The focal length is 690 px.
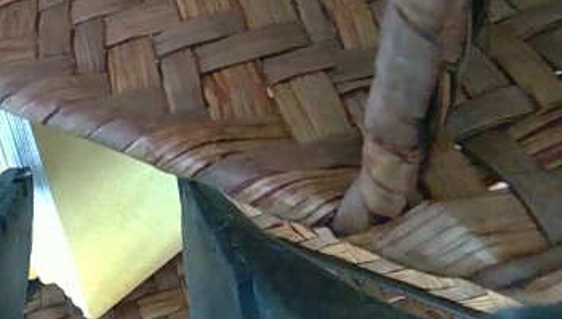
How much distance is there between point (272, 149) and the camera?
81mm

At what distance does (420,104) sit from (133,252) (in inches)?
5.07

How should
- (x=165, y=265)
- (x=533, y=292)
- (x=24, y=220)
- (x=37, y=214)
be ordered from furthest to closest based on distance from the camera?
(x=165, y=265) > (x=37, y=214) > (x=24, y=220) > (x=533, y=292)

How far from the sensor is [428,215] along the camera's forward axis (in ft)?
0.239

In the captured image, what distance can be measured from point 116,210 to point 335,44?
3.32 inches

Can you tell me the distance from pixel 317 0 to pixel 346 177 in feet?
0.119

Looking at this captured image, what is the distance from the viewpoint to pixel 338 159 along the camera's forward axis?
82mm

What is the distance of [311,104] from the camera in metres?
0.089

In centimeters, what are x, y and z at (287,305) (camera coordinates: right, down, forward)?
(0.0, 1.6, 8.2)

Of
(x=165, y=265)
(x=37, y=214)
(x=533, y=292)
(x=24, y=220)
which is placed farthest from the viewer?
(x=165, y=265)

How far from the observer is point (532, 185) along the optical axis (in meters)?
0.081

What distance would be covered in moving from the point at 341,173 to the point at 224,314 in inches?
1.00

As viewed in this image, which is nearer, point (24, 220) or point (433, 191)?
point (433, 191)

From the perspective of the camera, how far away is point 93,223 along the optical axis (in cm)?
15.9

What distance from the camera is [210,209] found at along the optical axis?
120mm

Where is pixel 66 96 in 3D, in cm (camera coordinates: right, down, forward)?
(-2.7, -0.8, 8.4)

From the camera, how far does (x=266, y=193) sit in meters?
0.077

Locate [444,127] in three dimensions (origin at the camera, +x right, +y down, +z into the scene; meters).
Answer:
(0.019, -0.004, 0.089)

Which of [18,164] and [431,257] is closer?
[431,257]

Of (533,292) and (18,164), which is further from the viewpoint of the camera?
(18,164)

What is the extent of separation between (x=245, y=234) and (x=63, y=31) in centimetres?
4.1

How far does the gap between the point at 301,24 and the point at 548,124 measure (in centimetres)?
3.3

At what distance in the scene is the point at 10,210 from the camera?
4.41 inches
